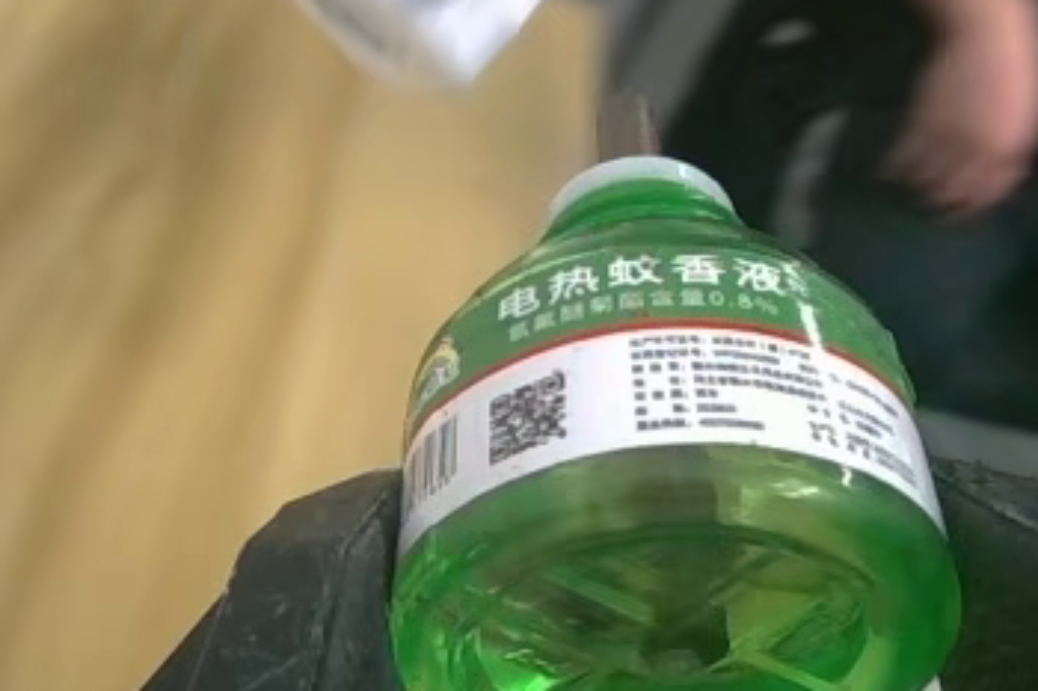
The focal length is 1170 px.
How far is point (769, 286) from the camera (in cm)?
8.9
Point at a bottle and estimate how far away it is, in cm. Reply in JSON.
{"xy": [668, 499], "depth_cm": 7.6}
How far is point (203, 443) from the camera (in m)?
0.338
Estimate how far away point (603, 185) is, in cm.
11.0
